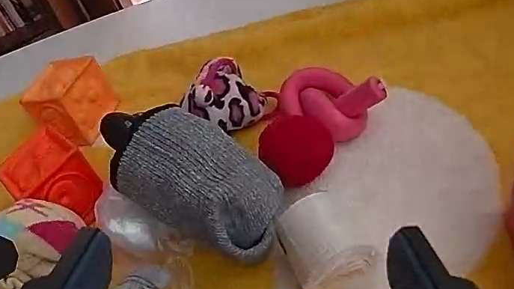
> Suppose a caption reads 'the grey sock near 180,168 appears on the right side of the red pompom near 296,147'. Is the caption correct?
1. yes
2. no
2
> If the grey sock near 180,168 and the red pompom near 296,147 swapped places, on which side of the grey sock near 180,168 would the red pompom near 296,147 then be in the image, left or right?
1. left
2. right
1
